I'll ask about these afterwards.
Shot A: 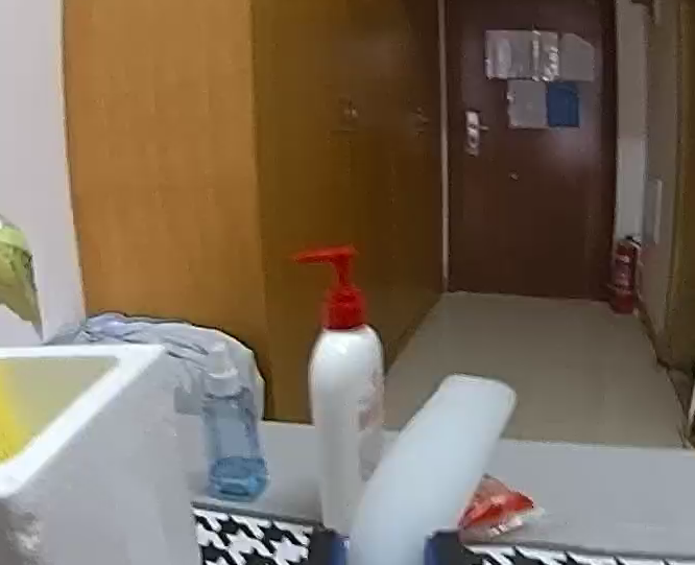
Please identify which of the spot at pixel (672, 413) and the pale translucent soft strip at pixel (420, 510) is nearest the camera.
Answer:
The pale translucent soft strip at pixel (420, 510)
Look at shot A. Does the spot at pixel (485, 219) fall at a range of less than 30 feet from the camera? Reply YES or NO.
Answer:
YES
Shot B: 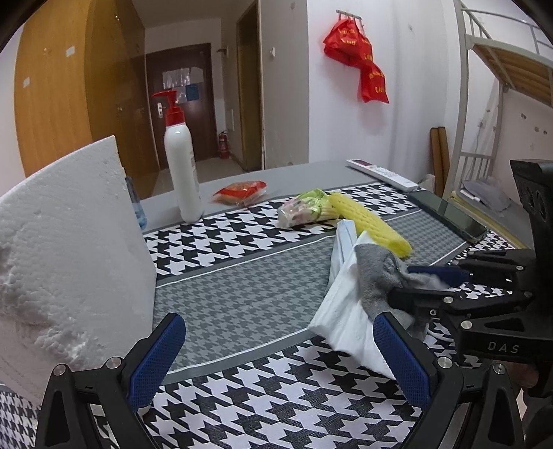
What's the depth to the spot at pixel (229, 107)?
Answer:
10.0 feet
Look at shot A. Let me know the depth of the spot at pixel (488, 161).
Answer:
12.5 feet
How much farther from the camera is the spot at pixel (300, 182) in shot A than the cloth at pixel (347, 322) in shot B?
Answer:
5.4 feet
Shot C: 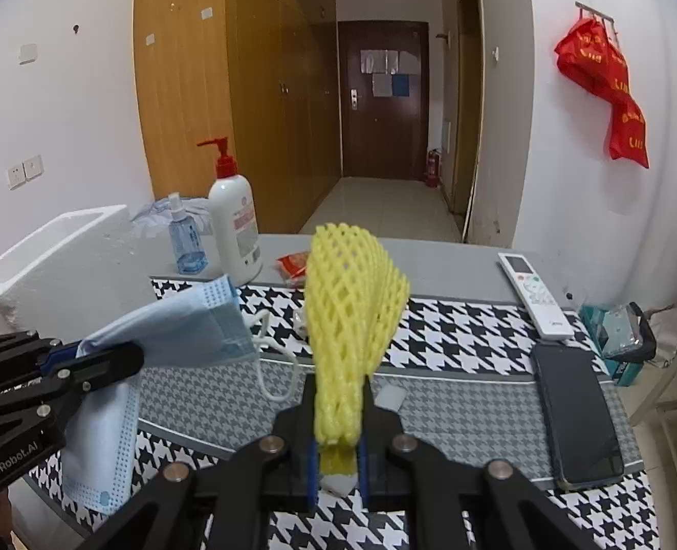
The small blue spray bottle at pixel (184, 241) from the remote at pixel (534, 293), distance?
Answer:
1.6 feet
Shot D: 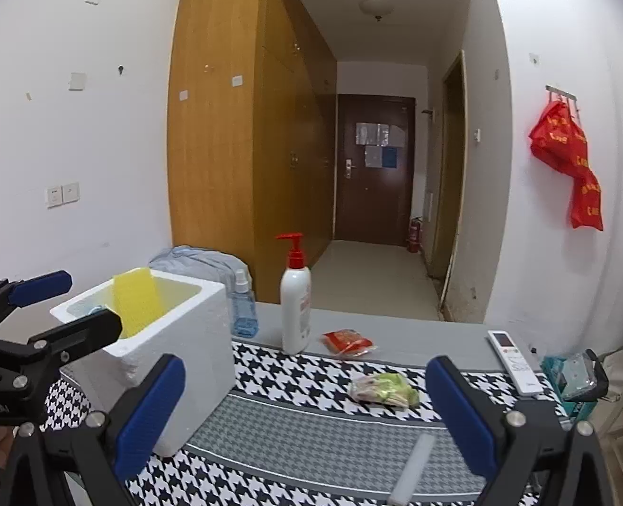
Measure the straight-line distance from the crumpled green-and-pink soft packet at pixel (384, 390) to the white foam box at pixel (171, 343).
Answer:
0.9 feet
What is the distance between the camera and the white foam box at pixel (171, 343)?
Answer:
0.8 feet
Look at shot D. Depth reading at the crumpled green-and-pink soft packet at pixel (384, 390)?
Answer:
1.1 feet
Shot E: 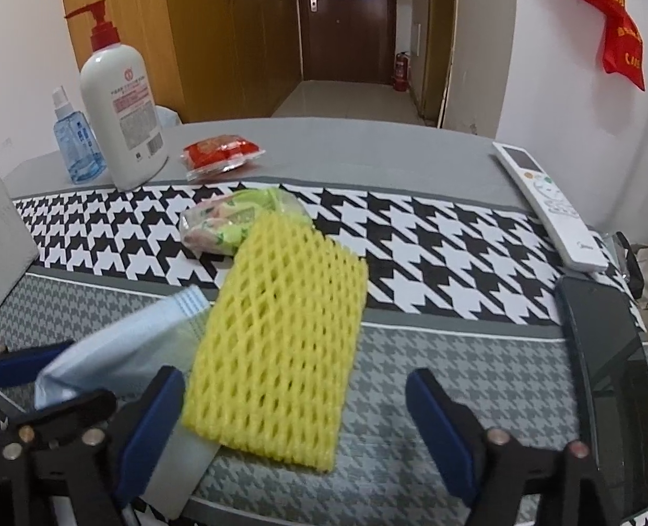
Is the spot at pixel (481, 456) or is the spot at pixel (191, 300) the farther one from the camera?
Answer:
The spot at pixel (191, 300)
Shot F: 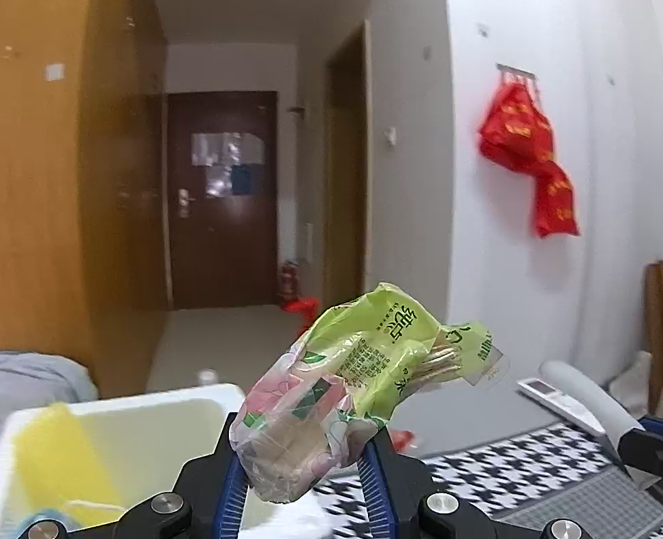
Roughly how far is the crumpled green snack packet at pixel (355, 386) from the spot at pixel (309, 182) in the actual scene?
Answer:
11.1 feet
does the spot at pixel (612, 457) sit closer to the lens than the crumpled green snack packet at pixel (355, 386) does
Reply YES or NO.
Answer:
NO
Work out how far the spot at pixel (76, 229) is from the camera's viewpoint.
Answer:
3.9 feet
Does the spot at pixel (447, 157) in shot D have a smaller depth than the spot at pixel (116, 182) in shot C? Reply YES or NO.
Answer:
NO
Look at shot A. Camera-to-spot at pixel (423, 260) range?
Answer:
11.3 feet
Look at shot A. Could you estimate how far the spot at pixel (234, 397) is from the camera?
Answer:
1.6 feet
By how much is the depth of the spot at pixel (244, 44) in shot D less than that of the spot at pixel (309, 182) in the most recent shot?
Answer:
7.0 feet
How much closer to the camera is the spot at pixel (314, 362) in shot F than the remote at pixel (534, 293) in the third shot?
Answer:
0.8 feet
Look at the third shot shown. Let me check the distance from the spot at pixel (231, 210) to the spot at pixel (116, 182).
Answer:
4.5 feet
